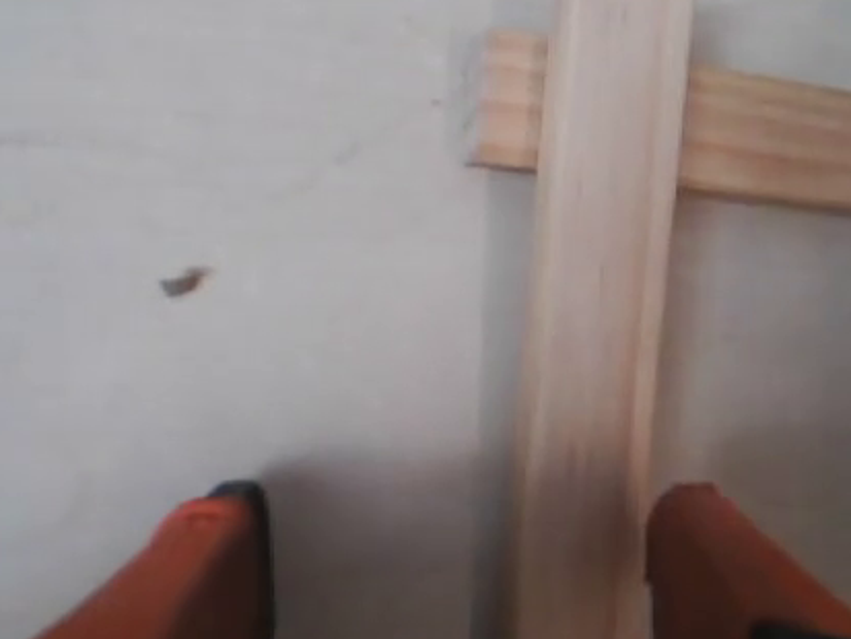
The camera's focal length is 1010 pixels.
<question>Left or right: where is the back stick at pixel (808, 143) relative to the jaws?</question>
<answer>right</answer>
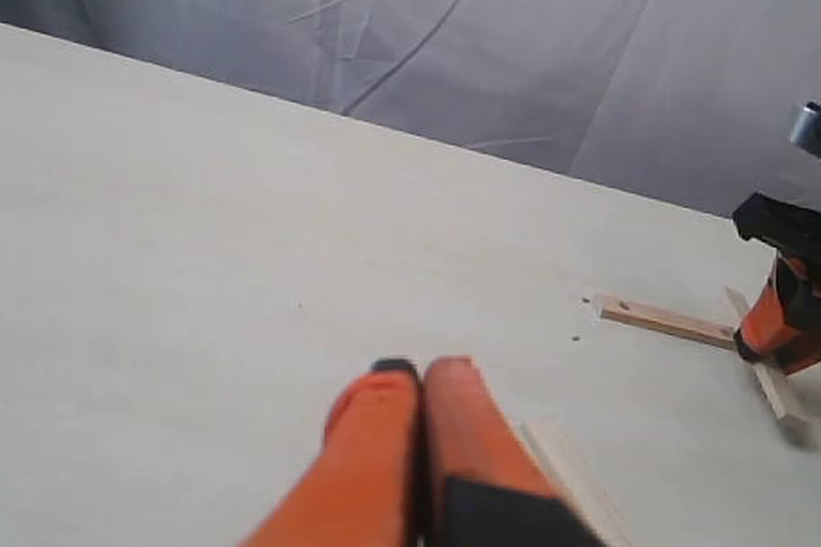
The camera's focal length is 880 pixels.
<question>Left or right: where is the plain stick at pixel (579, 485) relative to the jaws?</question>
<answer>right</answer>
